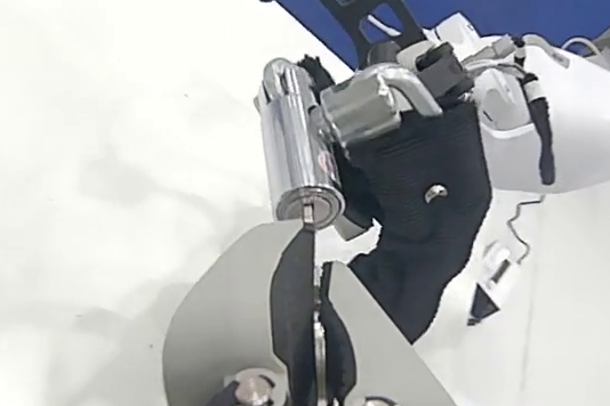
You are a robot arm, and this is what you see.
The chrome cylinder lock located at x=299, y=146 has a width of 1.7 cm.
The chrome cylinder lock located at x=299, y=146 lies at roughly 14.9 cm from the camera.
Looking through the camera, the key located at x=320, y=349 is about 11.9 cm away.
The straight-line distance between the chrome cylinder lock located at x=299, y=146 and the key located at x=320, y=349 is 6.0 cm.
